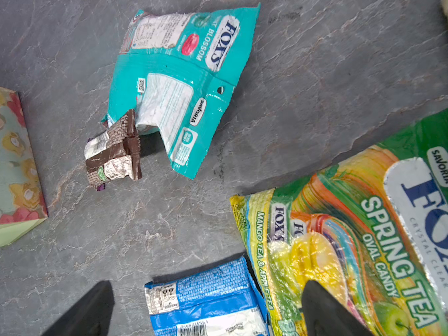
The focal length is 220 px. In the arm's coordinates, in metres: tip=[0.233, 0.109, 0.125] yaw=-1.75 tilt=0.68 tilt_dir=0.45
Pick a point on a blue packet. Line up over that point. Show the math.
Blue packet: pixel (208, 306)
Going straight down, the gripper lands at: (252, 242)
Error right in the image ≈ -0.042 m
Error up in the image ≈ -0.057 m
Image right, in the arm's axes = (cos(yaw), sin(yaw)) = (cos(-1.75), sin(-1.75)) = (-0.178, -0.984)
Image up, in the arm's axes = (-sin(yaw), cos(yaw)) = (0.984, -0.178)
Move = error right × image right + error up × image up = -0.042 × (-0.178, -0.984) + (-0.057) × (0.984, -0.178) = (-0.049, 0.051) m
Goal = tip + move = (0.233, 0.109) + (-0.049, 0.051) = (0.184, 0.160) m
Length of the move = √((-0.049)² + 0.051²) = 0.071 m
Lined up already (within 0.02 m)? 0.071 ≥ 0.02, so no
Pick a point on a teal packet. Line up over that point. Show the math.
Teal packet: pixel (182, 59)
Going straight down, the gripper lands at: (252, 242)
Error right in the image ≈ -0.045 m
Error up in the image ≈ 0.134 m
Image right, in the arm's axes = (cos(yaw), sin(yaw)) = (cos(-1.75), sin(-1.75)) = (-0.178, -0.984)
Image up, in the arm's axes = (-sin(yaw), cos(yaw)) = (0.984, -0.178)
Move = error right × image right + error up × image up = -0.045 × (-0.178, -0.984) + 0.134 × (0.984, -0.178) = (0.140, 0.020) m
Goal = tip + move = (0.233, 0.109) + (0.140, 0.020) = (0.373, 0.129) m
Length of the move = √(0.140² + 0.020²) = 0.141 m
Lined up already (within 0.02 m)? 0.141 ≥ 0.02, so no
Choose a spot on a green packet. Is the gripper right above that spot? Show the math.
Green packet: pixel (387, 227)
Going straight down, the gripper lands at: (252, 242)
Error right in the image ≈ 0.083 m
Error up in the image ≈ 0.018 m
Image right, in the arm's axes = (cos(yaw), sin(yaw)) = (cos(-1.75), sin(-1.75)) = (-0.178, -0.984)
Image up, in the arm's axes = (-sin(yaw), cos(yaw)) = (0.984, -0.178)
Move = error right × image right + error up × image up = 0.083 × (-0.178, -0.984) + 0.018 × (0.984, -0.178) = (0.003, -0.085) m
Goal = tip + move = (0.233, 0.109) + (0.003, -0.085) = (0.236, 0.024) m
Length of the move = √(0.003² + (-0.085)²) = 0.085 m
Lined up (within 0.02 m)? 0.085 ≥ 0.02, so no
